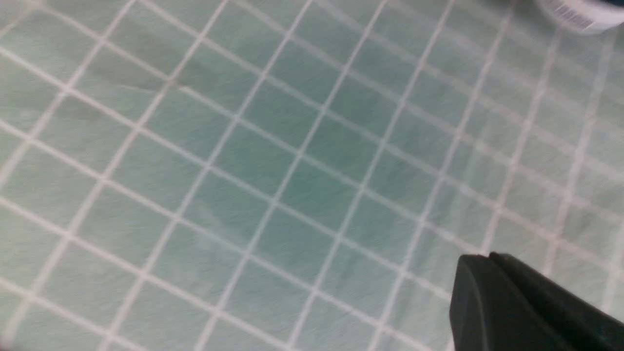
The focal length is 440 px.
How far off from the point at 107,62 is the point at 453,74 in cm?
26.8

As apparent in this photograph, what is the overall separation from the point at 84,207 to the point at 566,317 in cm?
25.6

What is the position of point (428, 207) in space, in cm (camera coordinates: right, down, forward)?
(8.4, 2.0, 32.5)

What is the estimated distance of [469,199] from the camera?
33.8 centimetres

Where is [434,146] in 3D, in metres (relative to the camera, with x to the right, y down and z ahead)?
(0.094, -0.027, 0.345)

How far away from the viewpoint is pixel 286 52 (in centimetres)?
33.3

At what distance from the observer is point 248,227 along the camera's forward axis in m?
0.286

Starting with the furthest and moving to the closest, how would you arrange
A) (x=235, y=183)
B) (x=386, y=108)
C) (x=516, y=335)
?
(x=386, y=108) → (x=235, y=183) → (x=516, y=335)

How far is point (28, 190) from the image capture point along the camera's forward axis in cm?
25.7

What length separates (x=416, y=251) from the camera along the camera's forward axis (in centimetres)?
31.2

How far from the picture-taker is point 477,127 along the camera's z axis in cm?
36.3

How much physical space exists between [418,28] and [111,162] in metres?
0.267

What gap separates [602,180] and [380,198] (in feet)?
0.688

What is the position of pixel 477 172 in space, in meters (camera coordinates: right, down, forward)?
(0.128, -0.006, 0.348)

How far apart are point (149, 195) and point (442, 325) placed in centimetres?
21.1

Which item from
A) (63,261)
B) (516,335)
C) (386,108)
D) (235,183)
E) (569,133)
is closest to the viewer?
(516,335)

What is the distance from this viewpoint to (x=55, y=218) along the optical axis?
0.258 metres

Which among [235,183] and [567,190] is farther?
[567,190]

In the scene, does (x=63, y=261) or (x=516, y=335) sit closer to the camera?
(x=516, y=335)

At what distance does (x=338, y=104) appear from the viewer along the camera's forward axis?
13.06 inches

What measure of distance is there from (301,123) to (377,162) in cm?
6.3

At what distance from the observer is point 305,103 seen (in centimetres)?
32.3

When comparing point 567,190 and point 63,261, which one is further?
point 567,190
